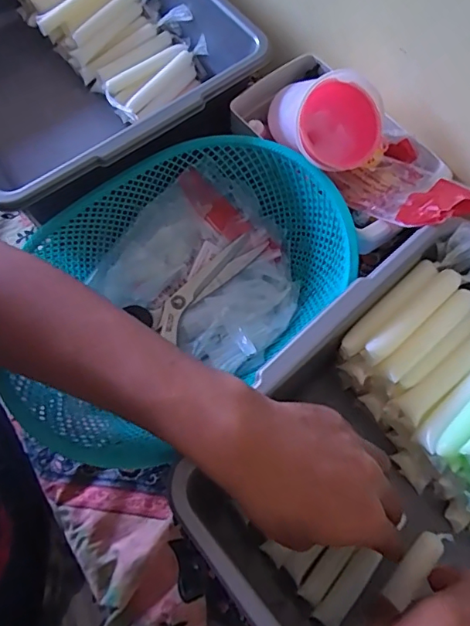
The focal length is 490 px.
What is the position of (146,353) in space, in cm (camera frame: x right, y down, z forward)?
(-5.5, 2.3, 30.8)

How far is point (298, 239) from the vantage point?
476mm

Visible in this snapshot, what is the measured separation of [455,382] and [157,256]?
27.6 centimetres

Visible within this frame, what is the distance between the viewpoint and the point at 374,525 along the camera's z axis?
323 mm

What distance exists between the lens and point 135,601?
42.3cm

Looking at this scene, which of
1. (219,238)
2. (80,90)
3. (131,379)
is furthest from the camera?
(80,90)

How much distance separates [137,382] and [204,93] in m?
0.27

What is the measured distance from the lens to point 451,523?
44.2 centimetres

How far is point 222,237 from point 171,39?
0.26 metres

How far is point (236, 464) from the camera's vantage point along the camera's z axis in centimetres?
30.1

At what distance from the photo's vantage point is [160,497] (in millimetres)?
449

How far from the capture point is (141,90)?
0.52 m

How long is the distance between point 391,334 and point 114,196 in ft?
0.86

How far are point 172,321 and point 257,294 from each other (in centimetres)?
8.3

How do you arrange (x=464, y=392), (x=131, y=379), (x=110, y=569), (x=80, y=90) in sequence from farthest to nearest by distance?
(x=80, y=90)
(x=110, y=569)
(x=464, y=392)
(x=131, y=379)

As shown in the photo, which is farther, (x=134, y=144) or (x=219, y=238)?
(x=219, y=238)

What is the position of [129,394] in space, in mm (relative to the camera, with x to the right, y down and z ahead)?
(-63, 45, 295)

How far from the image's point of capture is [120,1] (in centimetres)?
51.5

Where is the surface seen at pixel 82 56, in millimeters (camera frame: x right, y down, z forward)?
(-181, -304, 522)

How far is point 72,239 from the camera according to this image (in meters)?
0.43

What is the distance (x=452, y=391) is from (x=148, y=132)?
0.32 meters

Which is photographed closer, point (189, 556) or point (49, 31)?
point (189, 556)

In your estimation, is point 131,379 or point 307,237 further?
point 307,237
